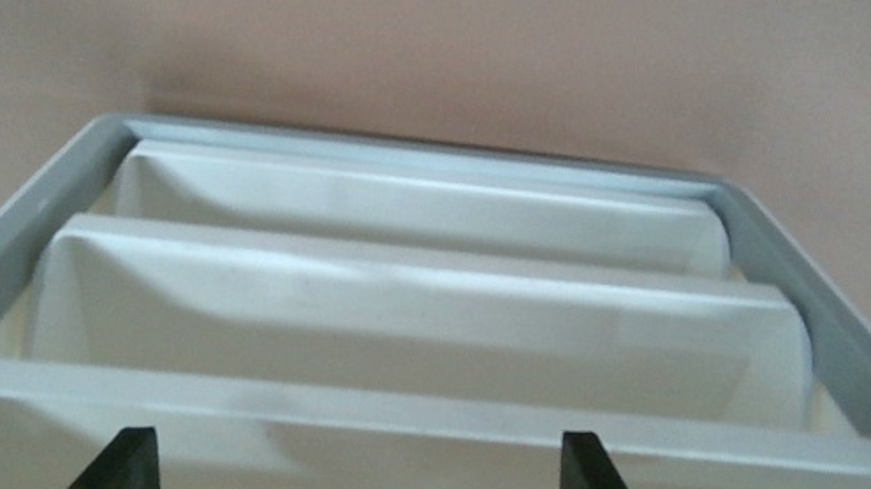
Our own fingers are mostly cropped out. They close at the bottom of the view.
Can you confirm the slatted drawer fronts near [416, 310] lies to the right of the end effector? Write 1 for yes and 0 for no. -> 1
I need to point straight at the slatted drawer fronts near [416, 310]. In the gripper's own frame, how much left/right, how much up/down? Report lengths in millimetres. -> 15 to the right, then 21 up
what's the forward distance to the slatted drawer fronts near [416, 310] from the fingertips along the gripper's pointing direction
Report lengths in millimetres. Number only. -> 76
